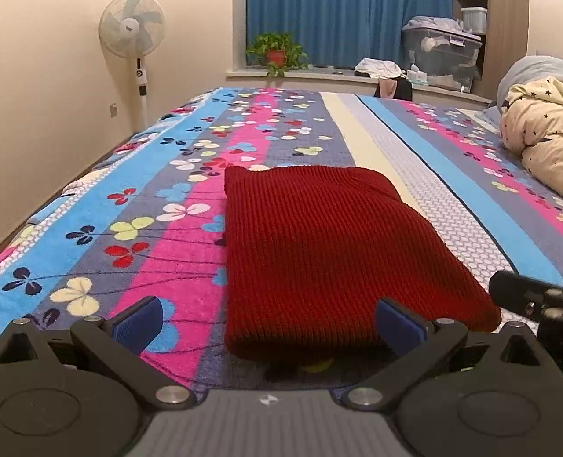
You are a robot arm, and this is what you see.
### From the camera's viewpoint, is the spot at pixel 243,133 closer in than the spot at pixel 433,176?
No

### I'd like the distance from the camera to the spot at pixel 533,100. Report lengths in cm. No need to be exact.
75 cm

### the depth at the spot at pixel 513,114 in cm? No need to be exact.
81 cm

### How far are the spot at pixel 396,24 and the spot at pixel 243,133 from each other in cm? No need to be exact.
227 cm

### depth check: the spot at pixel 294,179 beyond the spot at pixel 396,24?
No

